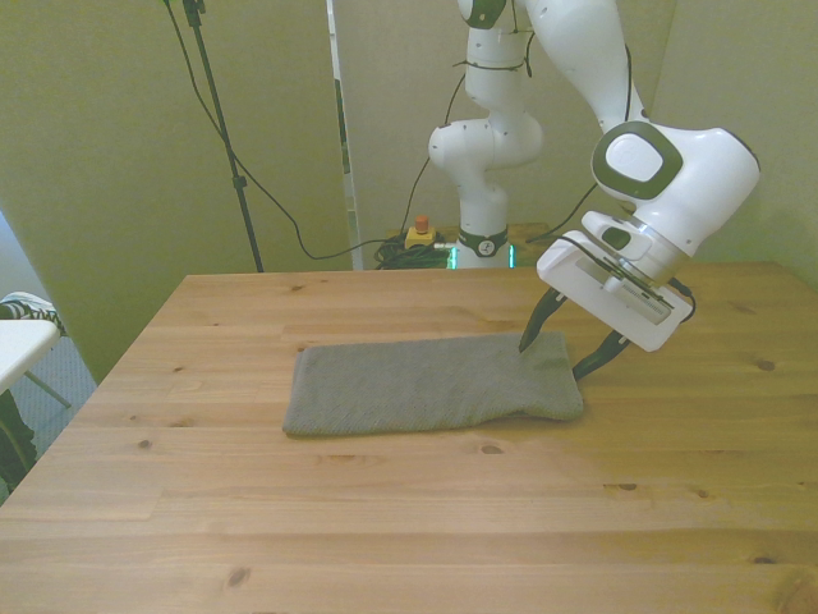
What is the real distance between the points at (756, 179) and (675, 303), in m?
0.164
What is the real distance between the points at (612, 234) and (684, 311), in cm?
14.9
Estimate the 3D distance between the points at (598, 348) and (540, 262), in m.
0.149
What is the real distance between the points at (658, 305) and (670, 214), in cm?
12.0
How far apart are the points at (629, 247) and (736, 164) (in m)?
0.136
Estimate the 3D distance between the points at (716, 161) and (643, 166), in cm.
7.3
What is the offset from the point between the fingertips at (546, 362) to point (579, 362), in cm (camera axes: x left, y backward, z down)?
-4.7, -0.3, 0.0
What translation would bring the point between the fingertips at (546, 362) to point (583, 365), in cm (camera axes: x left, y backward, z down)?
-4.8, 0.9, 0.3
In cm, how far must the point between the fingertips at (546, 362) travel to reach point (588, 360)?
5.6
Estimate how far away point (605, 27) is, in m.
0.660
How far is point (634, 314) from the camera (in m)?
0.642
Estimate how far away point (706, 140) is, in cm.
56.7
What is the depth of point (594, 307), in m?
0.642
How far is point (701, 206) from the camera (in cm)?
56.2
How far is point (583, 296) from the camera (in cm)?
63.7
